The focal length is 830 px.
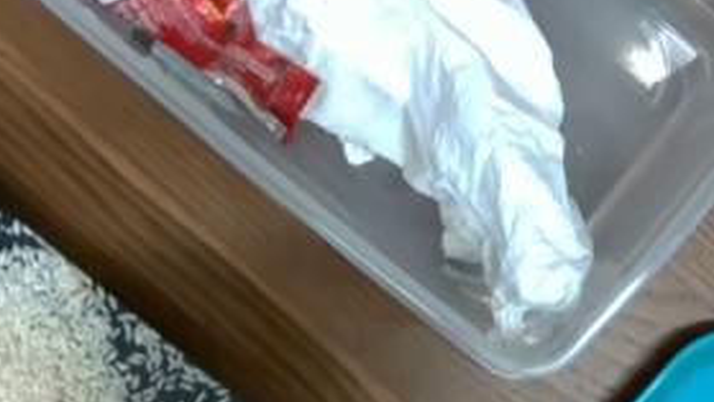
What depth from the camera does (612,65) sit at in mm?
371

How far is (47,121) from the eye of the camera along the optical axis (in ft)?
1.25

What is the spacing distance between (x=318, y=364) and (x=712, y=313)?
179 mm

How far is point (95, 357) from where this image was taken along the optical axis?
0.37 m

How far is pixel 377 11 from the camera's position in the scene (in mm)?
341

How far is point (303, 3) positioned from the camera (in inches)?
13.72

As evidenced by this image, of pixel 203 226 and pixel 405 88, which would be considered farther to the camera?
pixel 203 226

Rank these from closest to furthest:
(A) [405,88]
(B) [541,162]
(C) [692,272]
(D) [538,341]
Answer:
1. (D) [538,341]
2. (B) [541,162]
3. (A) [405,88]
4. (C) [692,272]

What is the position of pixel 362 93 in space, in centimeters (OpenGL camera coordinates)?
(0.3, 4.4, -34.4)

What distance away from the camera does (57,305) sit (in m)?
0.37

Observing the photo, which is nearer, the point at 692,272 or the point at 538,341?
the point at 538,341

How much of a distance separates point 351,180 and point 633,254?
5.58 inches

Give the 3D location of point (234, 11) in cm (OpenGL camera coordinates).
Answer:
(-5.0, 7.9, -35.8)

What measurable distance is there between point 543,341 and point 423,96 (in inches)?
4.42

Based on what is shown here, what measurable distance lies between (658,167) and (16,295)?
11.19 inches

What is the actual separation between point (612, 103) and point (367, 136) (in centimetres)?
11.5

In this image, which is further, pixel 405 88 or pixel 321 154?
pixel 321 154

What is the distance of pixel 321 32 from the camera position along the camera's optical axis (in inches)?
13.60

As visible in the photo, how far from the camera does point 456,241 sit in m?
0.36

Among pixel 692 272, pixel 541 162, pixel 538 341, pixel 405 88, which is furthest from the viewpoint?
pixel 692 272

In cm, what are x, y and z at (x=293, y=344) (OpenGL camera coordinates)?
(-2.7, -6.2, -36.6)

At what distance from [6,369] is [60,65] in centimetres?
13.3

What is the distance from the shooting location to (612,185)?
0.36 meters
